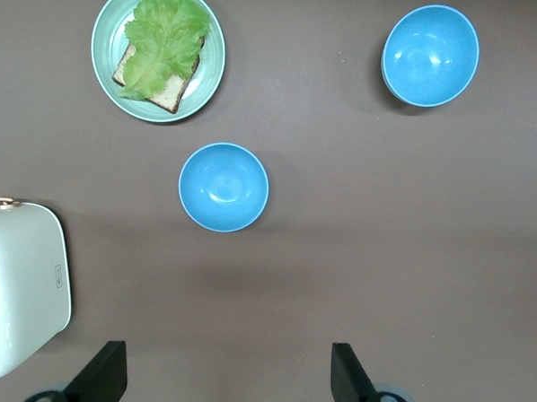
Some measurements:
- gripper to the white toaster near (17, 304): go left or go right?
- Left.
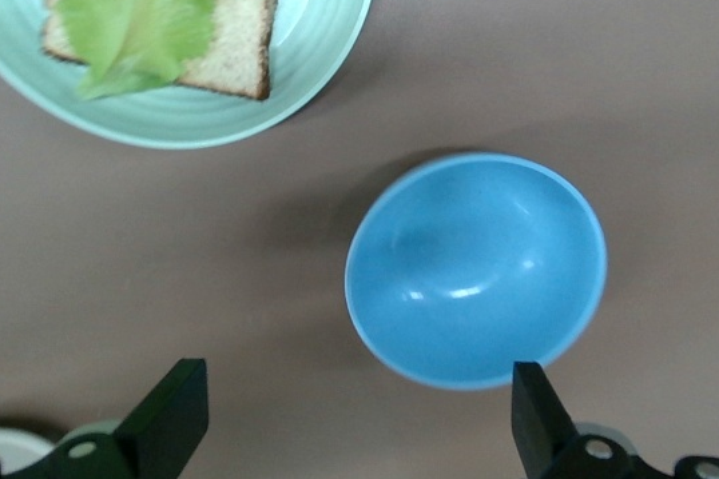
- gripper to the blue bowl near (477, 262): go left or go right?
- Right.
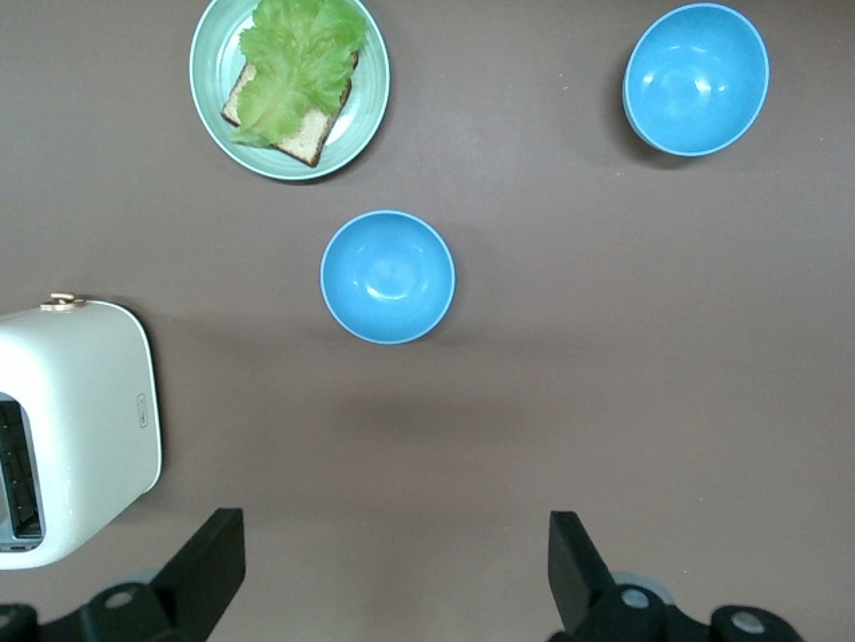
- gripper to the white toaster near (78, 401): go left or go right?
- Left.
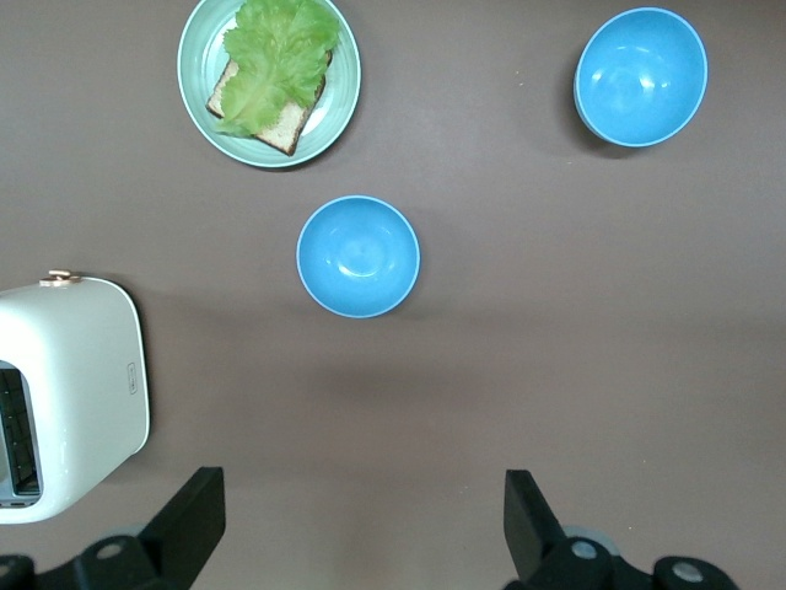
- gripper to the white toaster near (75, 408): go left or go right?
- Left.
